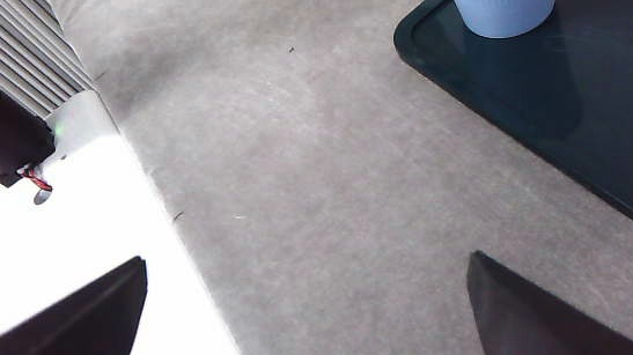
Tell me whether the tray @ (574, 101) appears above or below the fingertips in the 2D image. above
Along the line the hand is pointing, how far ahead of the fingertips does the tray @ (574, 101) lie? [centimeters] 17.0 centimeters
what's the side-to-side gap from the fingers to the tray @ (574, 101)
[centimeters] right by 14.6 centimeters
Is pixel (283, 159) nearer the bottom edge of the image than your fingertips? no
